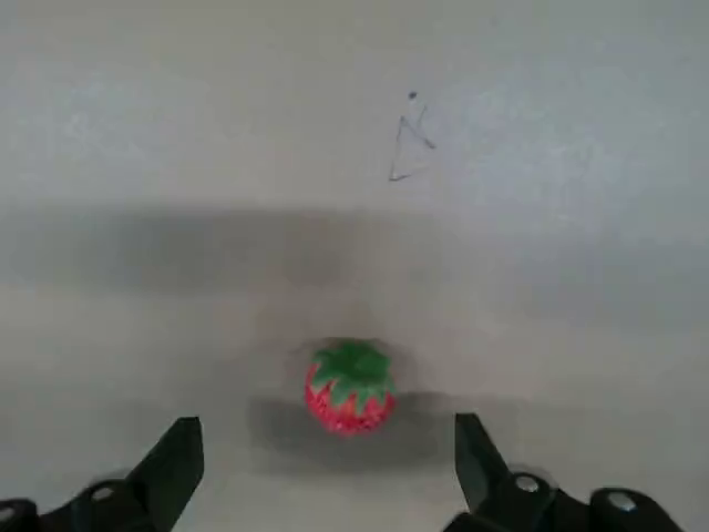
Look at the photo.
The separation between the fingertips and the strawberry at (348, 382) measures 1.8 cm.
